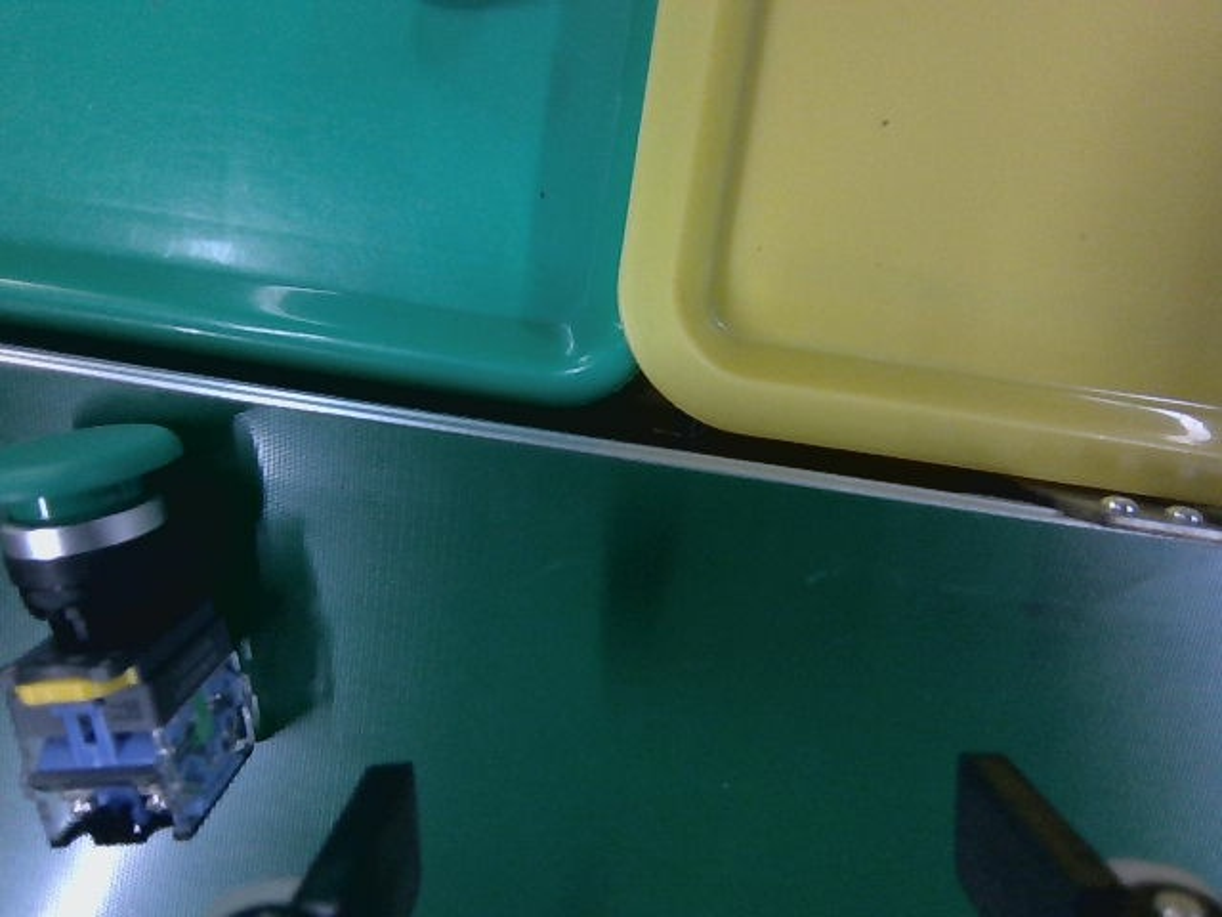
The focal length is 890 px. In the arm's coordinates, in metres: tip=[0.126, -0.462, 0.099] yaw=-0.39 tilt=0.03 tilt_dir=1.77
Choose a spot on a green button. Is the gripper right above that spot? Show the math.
Green button: at (79, 476)
Going straight down, the gripper lands at: (671, 707)
Gap right in the picture ~ -0.114 m
Gap up in the picture ~ 0.056 m
Picture right, in the arm's axes = (cos(yaw), sin(yaw)) = (cos(-0.39), sin(-0.39)) = (0.925, -0.380)
Picture up, in the arm's axes = (-sin(yaw), cos(yaw)) = (0.380, 0.925)
Move = gap right * picture right + gap up * picture up = -0.114 * (0.925, -0.380) + 0.056 * (0.380, 0.925) = (-0.084, 0.095) m
Target = tip + move = (0.126, -0.462) + (-0.084, 0.095) = (0.042, -0.367) m
Distance to move = sqrt((-0.084)**2 + 0.095**2) = 0.127 m
Lined up (within 0.02 m)? 0.127 >= 0.02, so no
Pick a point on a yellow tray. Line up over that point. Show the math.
Yellow tray: at (927, 224)
Going straight down, the gripper lands at: (671, 707)
Gap right in the picture ~ 0.075 m
Gap up in the picture ~ 0.112 m
Picture right, in the arm's axes = (cos(yaw), sin(yaw)) = (cos(-0.39), sin(-0.39)) = (0.925, -0.380)
Picture up, in the arm's axes = (-sin(yaw), cos(yaw)) = (0.380, 0.925)
Move = gap right * picture right + gap up * picture up = 0.075 * (0.925, -0.380) + 0.112 * (0.380, 0.925) = (0.112, 0.075) m
Target = tip + move = (0.126, -0.462) + (0.112, 0.075) = (0.238, -0.387) m
Distance to move = sqrt(0.112**2 + 0.075**2) = 0.135 m
Lined up already (within 0.02 m)? 0.135 >= 0.02, so no
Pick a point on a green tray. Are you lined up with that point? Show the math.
Green tray: at (367, 190)
Going straight down, the gripper lands at: (671, 707)
Gap right in the picture ~ -0.079 m
Gap up in the picture ~ 0.126 m
Picture right, in the arm's axes = (cos(yaw), sin(yaw)) = (cos(-0.39), sin(-0.39)) = (0.925, -0.380)
Picture up, in the arm's axes = (-sin(yaw), cos(yaw)) = (0.380, 0.925)
Move = gap right * picture right + gap up * picture up = -0.079 * (0.925, -0.380) + 0.126 * (0.380, 0.925) = (-0.025, 0.147) m
Target = tip + move = (0.126, -0.462) + (-0.025, 0.147) = (0.101, -0.315) m
Distance to move = sqrt((-0.025)**2 + 0.147**2) = 0.149 m
Lined up (within 0.02 m)? 0.149 >= 0.02, so no
